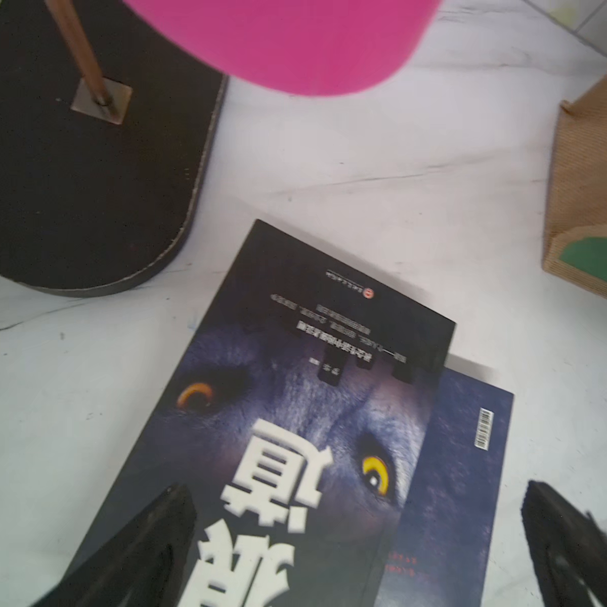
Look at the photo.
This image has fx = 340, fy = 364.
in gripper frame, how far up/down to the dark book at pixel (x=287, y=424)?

0.051 m down

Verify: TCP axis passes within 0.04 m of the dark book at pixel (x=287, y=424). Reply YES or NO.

NO

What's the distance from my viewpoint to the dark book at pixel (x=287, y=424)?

0.186 m

